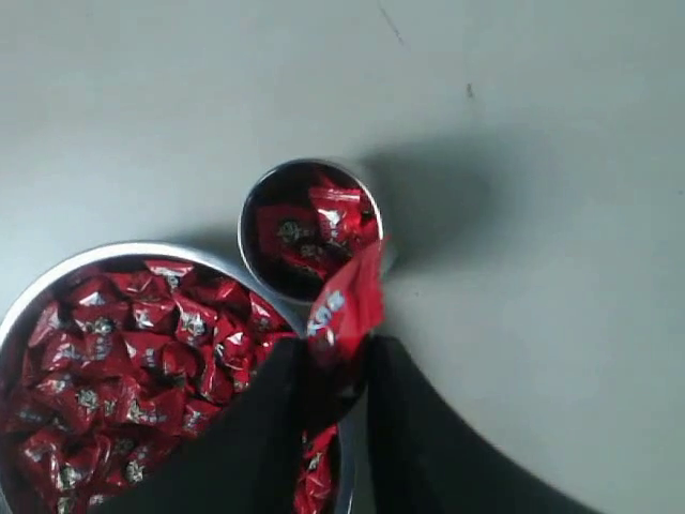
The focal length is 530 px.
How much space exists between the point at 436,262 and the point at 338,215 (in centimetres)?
7.4

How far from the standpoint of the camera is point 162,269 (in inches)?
12.06

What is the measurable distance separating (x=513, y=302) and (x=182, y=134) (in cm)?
21.9

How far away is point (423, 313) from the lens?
0.987 ft

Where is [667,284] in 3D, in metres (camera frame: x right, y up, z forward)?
(0.167, -0.025, 0.273)

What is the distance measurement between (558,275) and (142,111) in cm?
26.4

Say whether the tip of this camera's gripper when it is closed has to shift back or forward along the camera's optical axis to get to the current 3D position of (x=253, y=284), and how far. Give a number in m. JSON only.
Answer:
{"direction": "forward", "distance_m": 0.161}

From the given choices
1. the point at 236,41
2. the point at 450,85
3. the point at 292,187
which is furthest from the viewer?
the point at 236,41

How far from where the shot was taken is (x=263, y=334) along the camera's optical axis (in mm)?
303

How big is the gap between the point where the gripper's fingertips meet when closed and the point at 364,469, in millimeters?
224

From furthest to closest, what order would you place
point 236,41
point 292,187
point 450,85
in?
point 236,41 > point 450,85 > point 292,187

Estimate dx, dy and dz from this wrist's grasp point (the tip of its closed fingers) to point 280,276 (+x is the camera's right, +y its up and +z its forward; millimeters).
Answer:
(-27, 12, 124)

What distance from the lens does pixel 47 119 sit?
34.7cm

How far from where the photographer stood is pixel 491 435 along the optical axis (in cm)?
29.7

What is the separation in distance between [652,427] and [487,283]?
0.111 meters

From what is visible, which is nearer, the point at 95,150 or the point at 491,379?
the point at 491,379

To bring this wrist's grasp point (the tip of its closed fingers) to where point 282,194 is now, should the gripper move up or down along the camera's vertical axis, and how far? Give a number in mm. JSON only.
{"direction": "up", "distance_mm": 51}

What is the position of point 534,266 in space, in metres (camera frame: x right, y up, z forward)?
(0.105, -0.017, 0.286)

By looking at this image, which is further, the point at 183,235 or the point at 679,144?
the point at 183,235

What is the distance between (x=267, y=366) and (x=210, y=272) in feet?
0.728

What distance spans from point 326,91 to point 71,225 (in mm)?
189

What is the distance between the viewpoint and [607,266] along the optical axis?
27.8 centimetres

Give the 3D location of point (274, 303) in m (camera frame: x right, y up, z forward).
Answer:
(-0.035, -0.037, 0.279)

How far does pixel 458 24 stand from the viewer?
0.945ft

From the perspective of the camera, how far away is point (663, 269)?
0.273m

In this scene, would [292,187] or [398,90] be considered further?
[398,90]

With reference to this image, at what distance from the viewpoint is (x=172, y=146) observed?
1.077 ft
